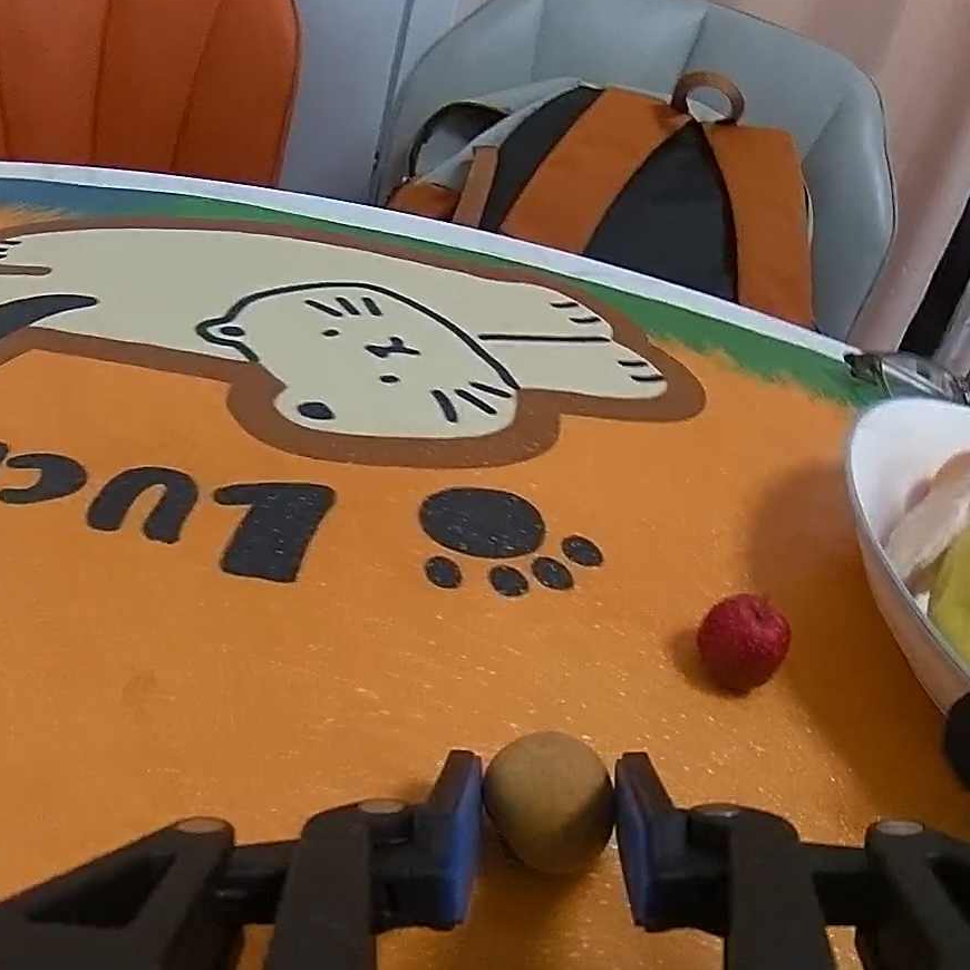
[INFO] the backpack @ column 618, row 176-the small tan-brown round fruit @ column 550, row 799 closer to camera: the small tan-brown round fruit
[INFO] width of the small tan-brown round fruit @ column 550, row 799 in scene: 22mm
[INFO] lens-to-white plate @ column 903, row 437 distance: 280mm
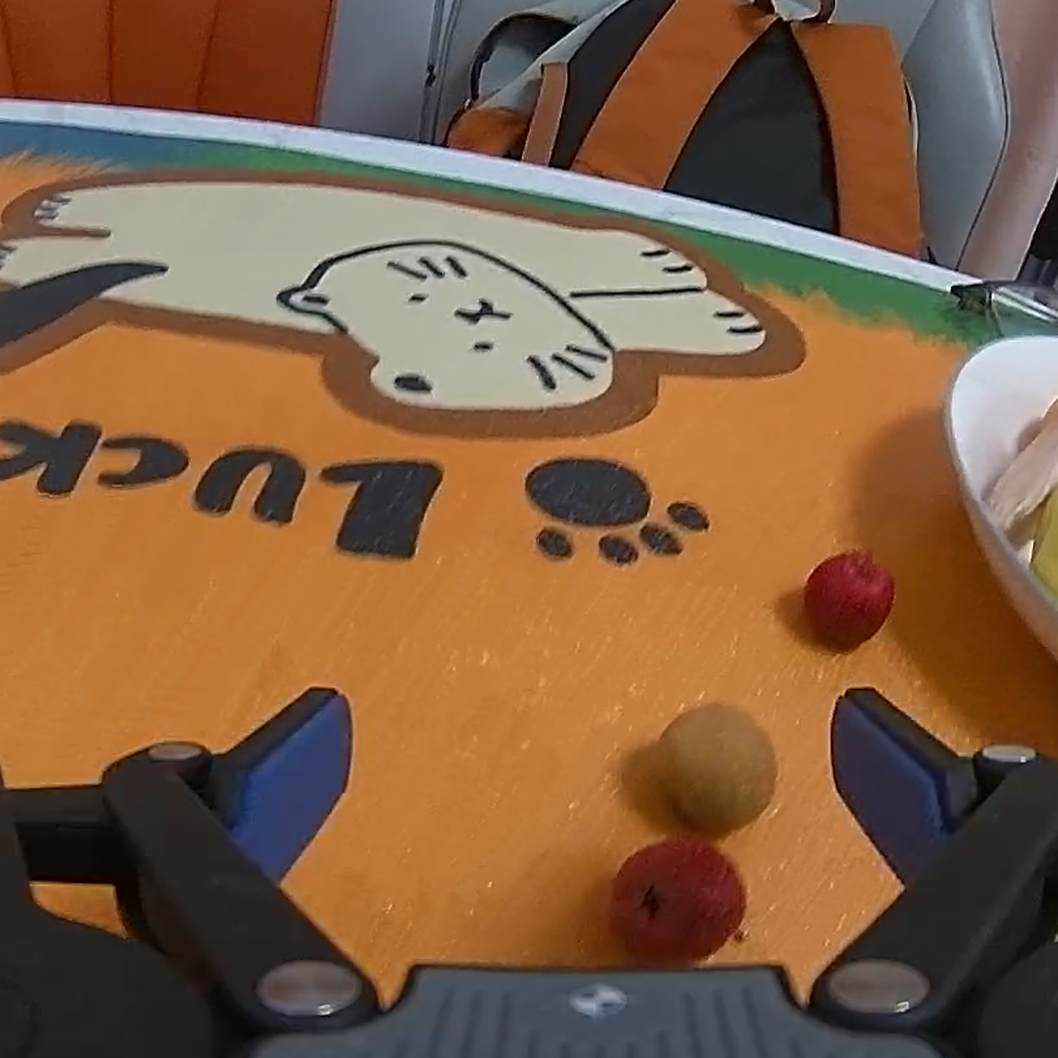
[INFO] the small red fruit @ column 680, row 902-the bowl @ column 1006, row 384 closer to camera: the small red fruit
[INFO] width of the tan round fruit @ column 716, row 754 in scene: 25mm
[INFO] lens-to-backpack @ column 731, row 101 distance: 668mm
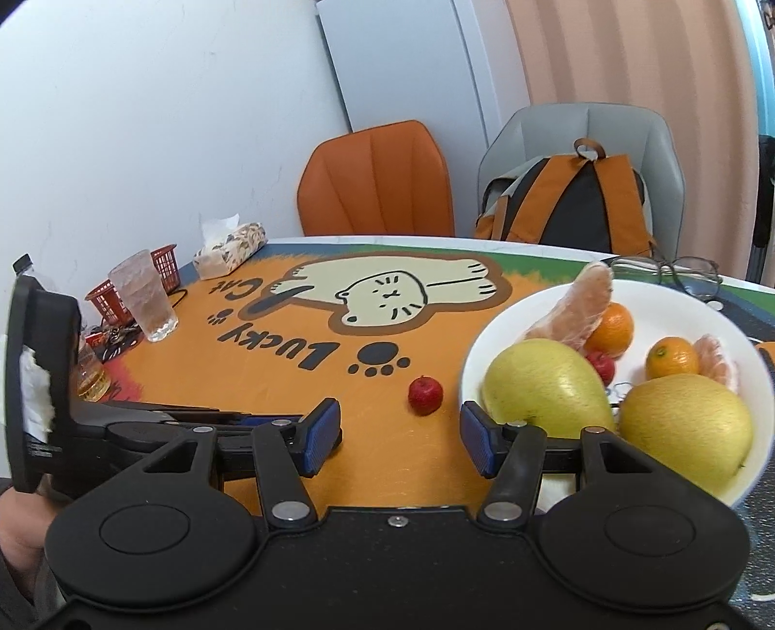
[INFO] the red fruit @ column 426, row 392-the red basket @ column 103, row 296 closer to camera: the red fruit
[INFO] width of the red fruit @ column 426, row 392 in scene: 24mm
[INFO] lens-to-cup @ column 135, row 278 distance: 404mm
